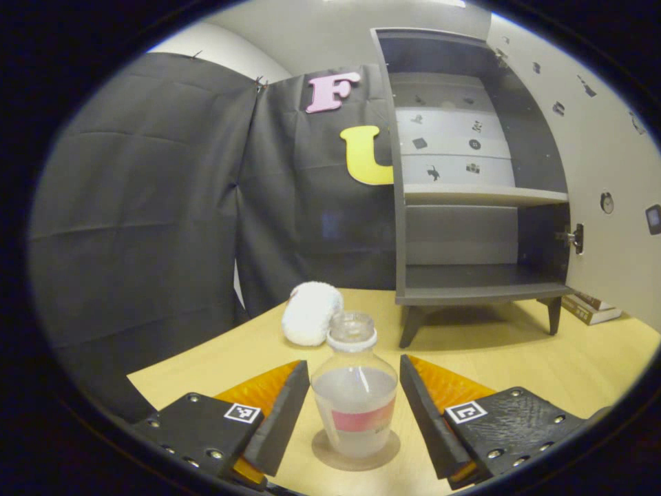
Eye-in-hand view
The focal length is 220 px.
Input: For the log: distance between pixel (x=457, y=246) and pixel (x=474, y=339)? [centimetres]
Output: 32 centimetres or so.
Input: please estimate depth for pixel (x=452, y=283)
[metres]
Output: It's roughly 0.41 metres from the lens.
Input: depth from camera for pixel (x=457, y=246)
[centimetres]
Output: 57 centimetres.
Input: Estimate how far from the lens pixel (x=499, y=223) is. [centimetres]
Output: 52 centimetres.
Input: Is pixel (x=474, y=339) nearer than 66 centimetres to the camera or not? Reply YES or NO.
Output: YES.
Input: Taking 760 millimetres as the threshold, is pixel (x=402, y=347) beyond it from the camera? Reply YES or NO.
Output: NO.
